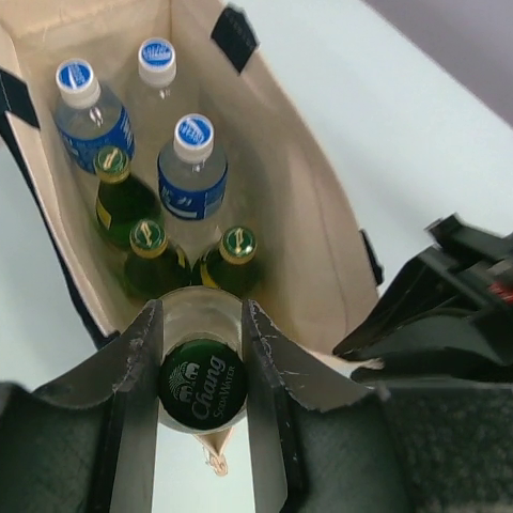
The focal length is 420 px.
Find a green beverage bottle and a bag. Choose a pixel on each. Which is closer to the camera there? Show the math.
Green beverage bottle: at (229, 267), depth ≈ 34.6 cm
Bag: at (319, 293), depth ≈ 29.5 cm
Compare the depths: 29.5 < 34.6
Closer to the camera: bag
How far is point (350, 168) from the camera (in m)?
0.546
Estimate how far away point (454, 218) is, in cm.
22.2
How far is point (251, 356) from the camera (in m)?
0.105
